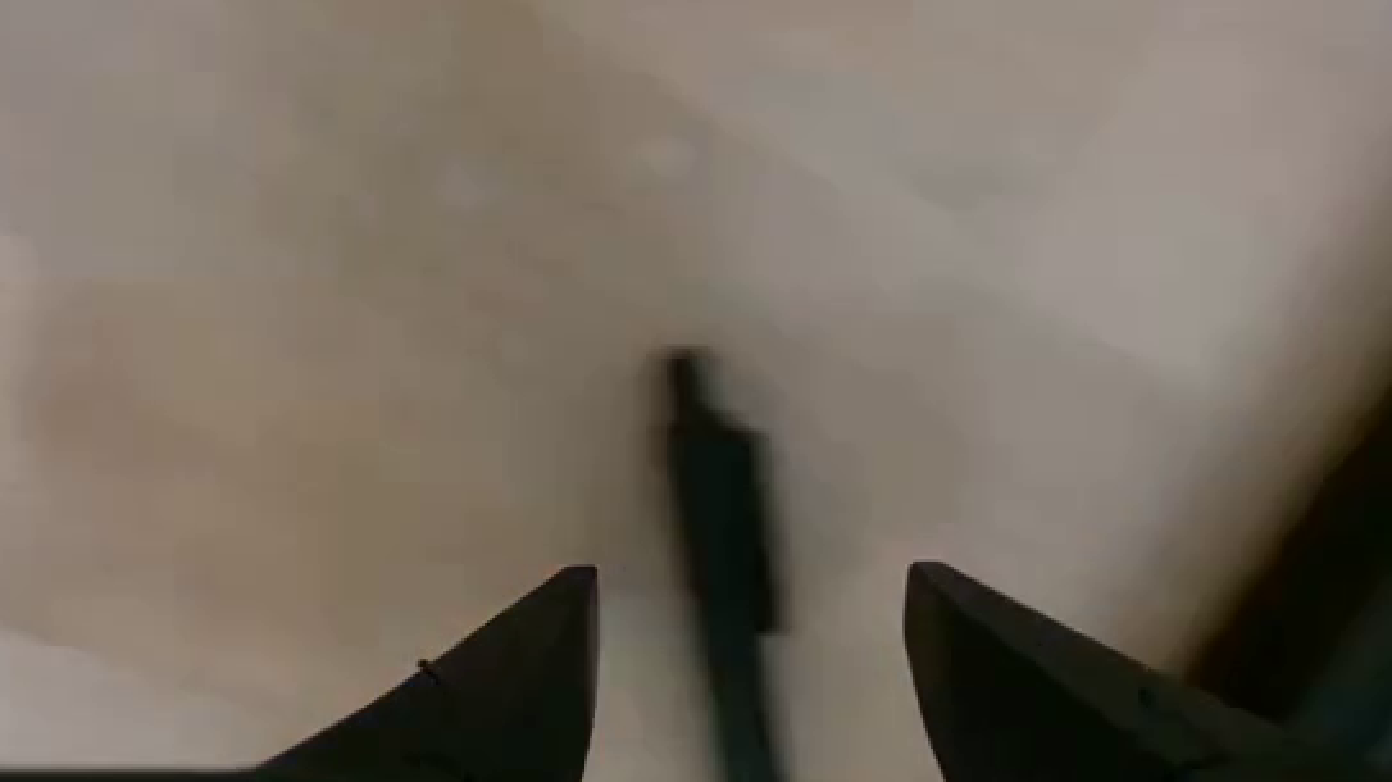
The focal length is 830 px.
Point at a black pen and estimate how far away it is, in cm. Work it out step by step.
Position in the image: (726, 580)
Edges: (699, 636), (775, 626)
Size in the image = √((775 - 699)² + (636 - 626)²) = 77 px
Actual size ≈ 1.1 cm
Depth = focal length × actual size / size in the image = 830 × 1.1 / 77 = 11.9 cm
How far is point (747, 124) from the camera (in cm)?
9.7
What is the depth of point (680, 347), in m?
0.104
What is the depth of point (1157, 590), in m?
0.126
